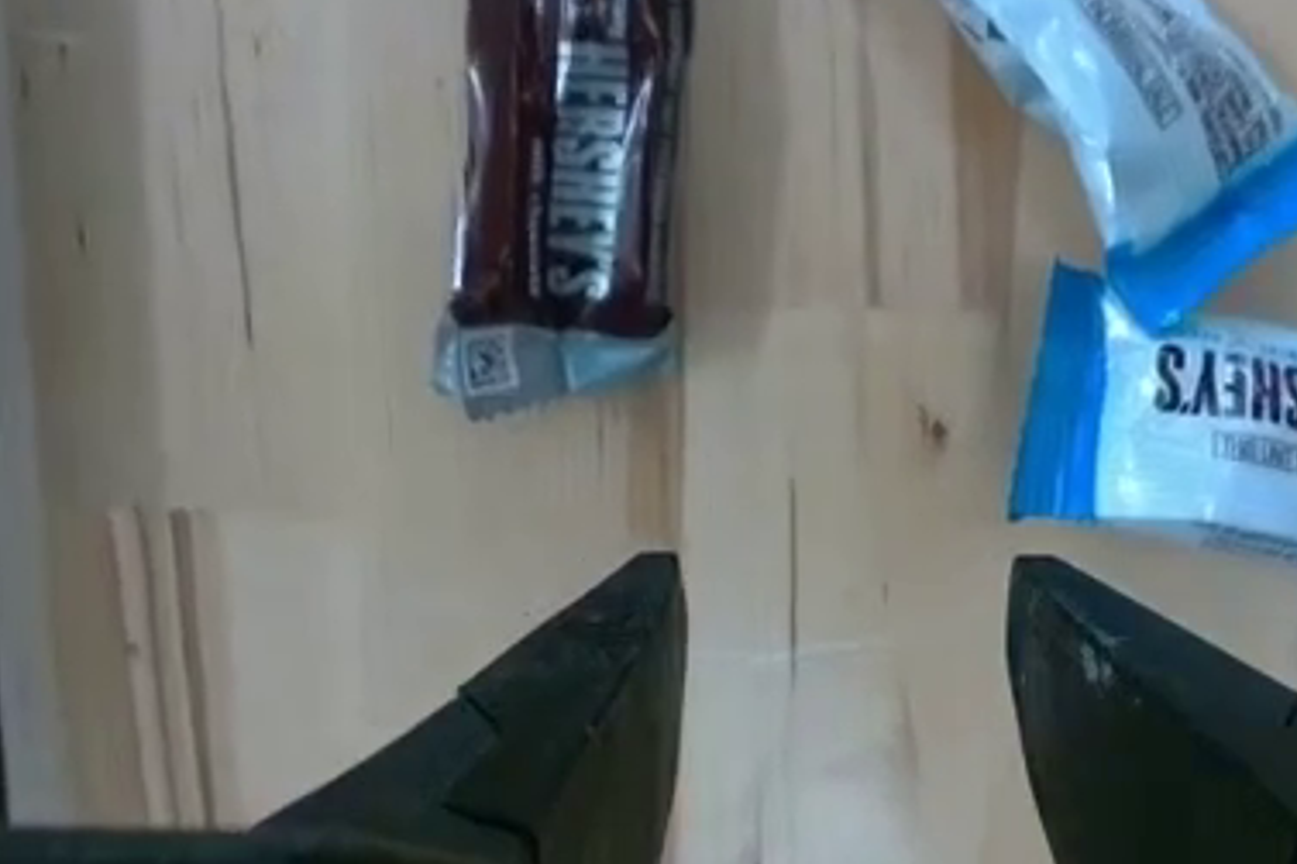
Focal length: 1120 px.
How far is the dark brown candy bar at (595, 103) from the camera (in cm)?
13.3
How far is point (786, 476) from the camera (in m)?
0.151
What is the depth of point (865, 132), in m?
0.145
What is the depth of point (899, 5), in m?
0.142
